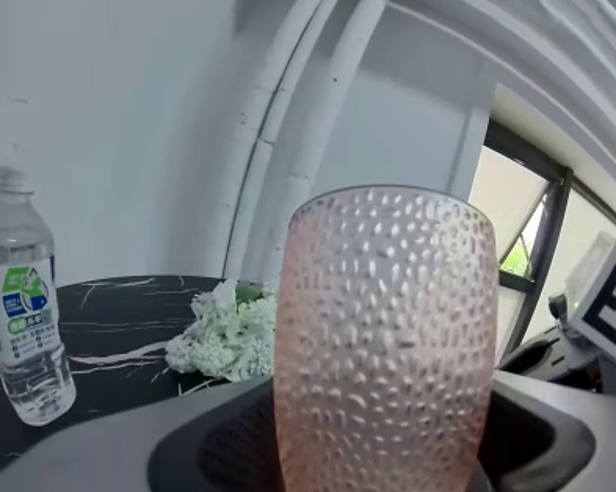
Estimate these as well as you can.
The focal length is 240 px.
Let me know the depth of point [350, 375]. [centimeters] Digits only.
6.6
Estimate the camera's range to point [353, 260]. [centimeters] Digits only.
7.3
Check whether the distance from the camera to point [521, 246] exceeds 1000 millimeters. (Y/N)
Y
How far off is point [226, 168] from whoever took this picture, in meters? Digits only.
0.663
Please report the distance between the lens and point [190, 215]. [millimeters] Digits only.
785
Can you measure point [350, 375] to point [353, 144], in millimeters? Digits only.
876
